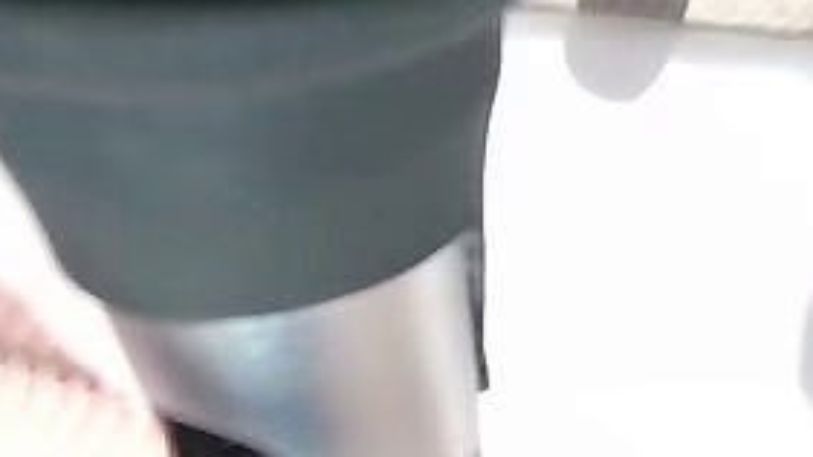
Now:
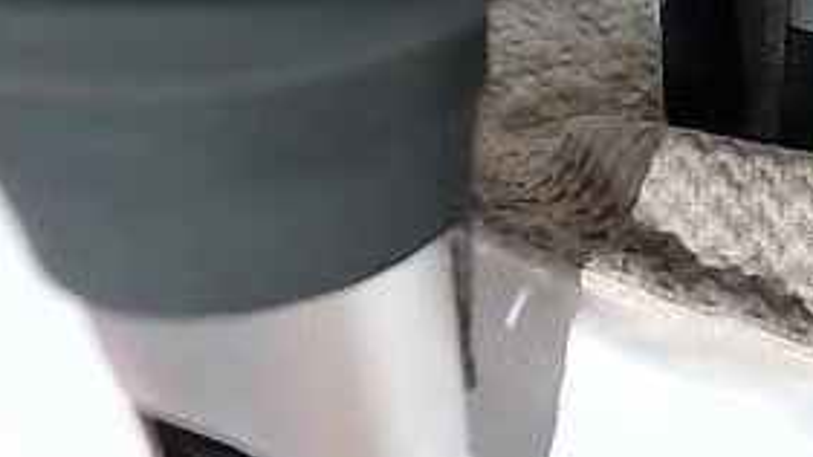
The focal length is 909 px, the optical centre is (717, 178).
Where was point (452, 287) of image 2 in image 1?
on the gripper
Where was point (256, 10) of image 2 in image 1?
on the gripper
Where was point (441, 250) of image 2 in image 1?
on the gripper
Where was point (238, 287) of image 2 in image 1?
on the gripper
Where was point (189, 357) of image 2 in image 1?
on the gripper
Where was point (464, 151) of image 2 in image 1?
on the gripper
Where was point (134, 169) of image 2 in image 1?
on the gripper
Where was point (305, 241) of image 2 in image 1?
on the gripper
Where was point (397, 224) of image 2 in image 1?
on the gripper
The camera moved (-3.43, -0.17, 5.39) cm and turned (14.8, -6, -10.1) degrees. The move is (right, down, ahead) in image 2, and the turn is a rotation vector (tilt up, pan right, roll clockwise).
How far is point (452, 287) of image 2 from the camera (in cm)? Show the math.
Same point in image 1: it moves with the camera, so can't triangulate
Depth: about 8.4 cm
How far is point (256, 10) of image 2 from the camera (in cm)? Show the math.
Same point in image 1: it moves with the camera, so can't triangulate
Depth: about 6.3 cm
